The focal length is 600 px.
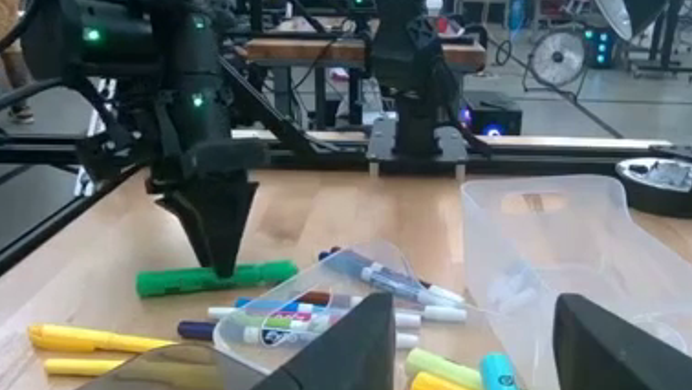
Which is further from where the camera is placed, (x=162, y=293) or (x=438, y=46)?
(x=438, y=46)

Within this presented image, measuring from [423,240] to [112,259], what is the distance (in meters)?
0.289

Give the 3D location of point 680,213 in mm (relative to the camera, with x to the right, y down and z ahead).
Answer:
(375, 20, 624)

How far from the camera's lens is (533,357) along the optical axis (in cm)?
36.7

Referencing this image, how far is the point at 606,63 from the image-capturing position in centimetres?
488.1

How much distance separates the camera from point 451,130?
82.7 cm

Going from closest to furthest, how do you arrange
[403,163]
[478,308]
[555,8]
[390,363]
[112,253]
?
[390,363]
[478,308]
[112,253]
[403,163]
[555,8]

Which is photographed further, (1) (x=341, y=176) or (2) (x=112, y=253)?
(1) (x=341, y=176)

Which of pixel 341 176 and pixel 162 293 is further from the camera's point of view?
pixel 341 176

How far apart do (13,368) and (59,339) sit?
1.28 inches

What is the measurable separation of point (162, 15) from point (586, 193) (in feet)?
1.210

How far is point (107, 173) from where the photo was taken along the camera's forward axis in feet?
1.452

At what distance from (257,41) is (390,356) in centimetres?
158.8

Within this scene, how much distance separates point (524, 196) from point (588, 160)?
0.315 metres

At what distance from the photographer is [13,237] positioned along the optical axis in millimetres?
594

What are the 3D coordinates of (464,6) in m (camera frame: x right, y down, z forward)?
(0.917, -1.442, 4.556)

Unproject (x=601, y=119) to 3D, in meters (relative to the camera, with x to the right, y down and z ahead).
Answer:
(1.720, -0.508, 3.847)

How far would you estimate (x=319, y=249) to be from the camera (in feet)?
1.865

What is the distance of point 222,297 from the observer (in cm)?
48.2

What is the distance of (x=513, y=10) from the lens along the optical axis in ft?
14.825

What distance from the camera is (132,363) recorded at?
0.366 metres

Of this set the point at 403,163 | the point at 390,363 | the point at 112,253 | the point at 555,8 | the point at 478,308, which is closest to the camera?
the point at 390,363

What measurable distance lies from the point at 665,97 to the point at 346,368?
4.834 meters
